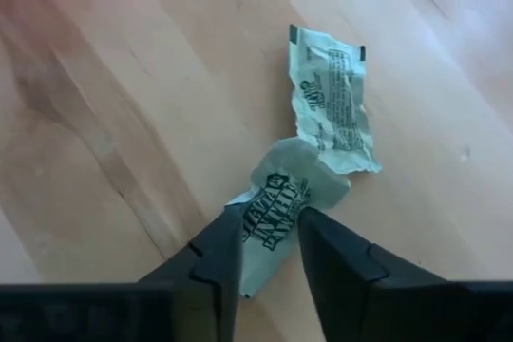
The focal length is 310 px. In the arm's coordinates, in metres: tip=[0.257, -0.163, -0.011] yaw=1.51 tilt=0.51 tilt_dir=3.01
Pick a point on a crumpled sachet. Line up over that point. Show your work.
Crumpled sachet: at (273, 214)
Where the gripper would land: (277, 221)
Gap right in the image ≈ -0.002 m
Gap up in the image ≈ 0.002 m
Image right, in the arm's axes = (cos(yaw), sin(yaw)) = (cos(1.51), sin(1.51)) = (0.061, 0.998)
Image up, in the arm's axes = (-sin(yaw), cos(yaw)) = (-0.998, 0.061)
Move = gap right × image right + gap up × image up = -0.002 × (0.061, 0.998) + 0.002 × (-0.998, 0.061) = (-0.002, -0.002) m
Goal = tip + move = (0.257, -0.163) + (-0.002, -0.002) = (0.255, -0.165) m
Length of the move = √((-0.002)² + (-0.002)²) = 0.003 m
Already lined up (within 0.02 m)? 0.003 < 0.02, so yes
